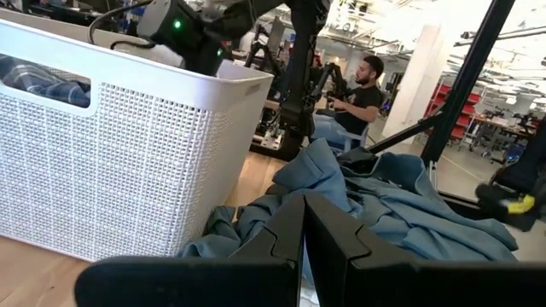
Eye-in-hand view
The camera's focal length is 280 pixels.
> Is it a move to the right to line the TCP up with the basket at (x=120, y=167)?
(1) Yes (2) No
(2) No
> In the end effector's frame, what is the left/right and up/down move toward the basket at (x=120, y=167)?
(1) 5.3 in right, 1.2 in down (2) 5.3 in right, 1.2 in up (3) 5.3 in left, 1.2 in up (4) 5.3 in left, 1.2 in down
(4) 5.3 in left, 1.2 in down
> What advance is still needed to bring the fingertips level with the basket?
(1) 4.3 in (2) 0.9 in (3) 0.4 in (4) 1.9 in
(1) 4.3 in
